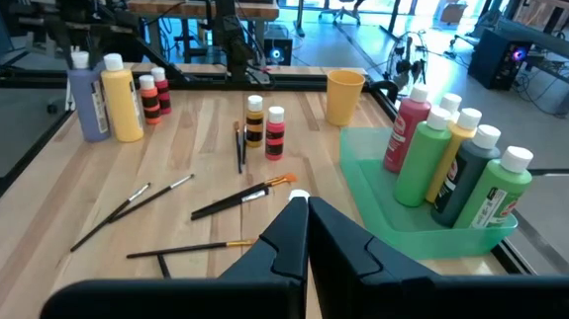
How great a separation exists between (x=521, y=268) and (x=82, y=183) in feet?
2.133

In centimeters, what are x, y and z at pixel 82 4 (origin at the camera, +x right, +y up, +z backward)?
(-34.0, 26.1, -52.7)

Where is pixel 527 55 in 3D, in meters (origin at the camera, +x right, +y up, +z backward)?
(2.283, 0.974, -2.987)

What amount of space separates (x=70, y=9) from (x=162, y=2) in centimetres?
120.4

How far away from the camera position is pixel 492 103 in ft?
9.281

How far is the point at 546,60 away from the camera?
2981 mm

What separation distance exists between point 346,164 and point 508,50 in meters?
3.161

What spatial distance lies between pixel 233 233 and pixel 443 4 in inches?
206.87

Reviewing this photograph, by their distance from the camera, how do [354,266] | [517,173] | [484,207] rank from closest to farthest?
1. [354,266]
2. [517,173]
3. [484,207]

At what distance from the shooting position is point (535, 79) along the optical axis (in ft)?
10.796

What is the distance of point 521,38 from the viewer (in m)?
2.858

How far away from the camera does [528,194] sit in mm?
1881

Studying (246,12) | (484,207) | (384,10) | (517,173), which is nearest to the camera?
(517,173)

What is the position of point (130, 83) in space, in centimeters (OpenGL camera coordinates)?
(-27.6, 13.6, -56.3)

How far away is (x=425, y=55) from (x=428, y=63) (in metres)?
1.081

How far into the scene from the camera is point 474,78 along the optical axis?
3.282 m

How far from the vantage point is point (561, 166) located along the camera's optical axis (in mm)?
2099

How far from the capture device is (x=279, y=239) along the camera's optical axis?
73 millimetres

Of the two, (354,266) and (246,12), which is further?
(246,12)

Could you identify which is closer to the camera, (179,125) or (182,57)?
(179,125)

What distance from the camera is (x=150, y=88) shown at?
63.3 cm

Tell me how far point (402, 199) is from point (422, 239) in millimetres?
119

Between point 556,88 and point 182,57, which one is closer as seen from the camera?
point 182,57
